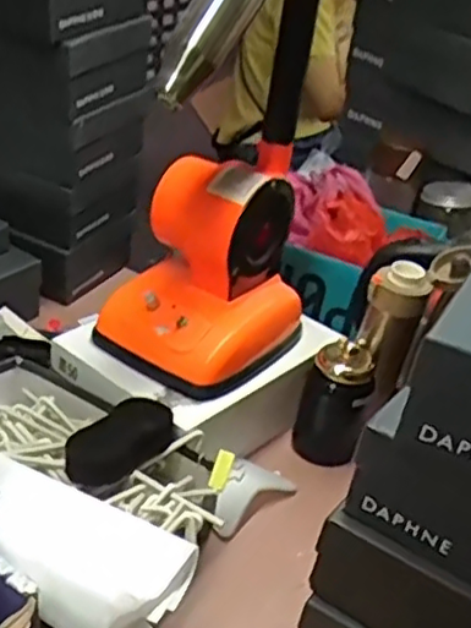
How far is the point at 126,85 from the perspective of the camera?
108.3cm

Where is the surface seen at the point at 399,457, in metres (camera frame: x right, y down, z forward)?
(0.118, 0.104, 0.580)

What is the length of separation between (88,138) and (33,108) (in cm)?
8.0

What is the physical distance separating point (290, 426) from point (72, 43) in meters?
0.531

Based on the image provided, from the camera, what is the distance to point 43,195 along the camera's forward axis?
1112mm

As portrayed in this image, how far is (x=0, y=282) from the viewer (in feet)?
3.701

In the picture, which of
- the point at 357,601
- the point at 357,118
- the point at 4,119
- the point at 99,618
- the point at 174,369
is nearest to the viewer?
the point at 99,618

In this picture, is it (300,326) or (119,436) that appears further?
(300,326)

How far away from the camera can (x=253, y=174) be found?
87.7cm

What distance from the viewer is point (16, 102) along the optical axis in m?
1.052

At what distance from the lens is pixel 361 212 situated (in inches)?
44.48

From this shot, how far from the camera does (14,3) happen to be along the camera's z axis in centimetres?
97.2

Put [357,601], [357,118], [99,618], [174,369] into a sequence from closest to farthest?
[99,618] → [357,601] → [174,369] → [357,118]

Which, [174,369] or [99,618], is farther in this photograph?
[174,369]

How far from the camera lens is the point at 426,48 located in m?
1.244

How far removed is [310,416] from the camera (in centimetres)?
97.6

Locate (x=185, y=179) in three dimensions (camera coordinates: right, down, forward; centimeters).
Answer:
(-5.6, -14.4, 88.4)

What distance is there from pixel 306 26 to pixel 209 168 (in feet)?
0.531

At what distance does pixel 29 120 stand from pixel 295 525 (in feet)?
2.050

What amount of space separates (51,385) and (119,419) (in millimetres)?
158

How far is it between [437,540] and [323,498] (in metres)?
0.281

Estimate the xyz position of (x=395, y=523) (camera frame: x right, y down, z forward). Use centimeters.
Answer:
(12.4, 16.3, 61.7)

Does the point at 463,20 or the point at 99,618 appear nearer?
the point at 99,618
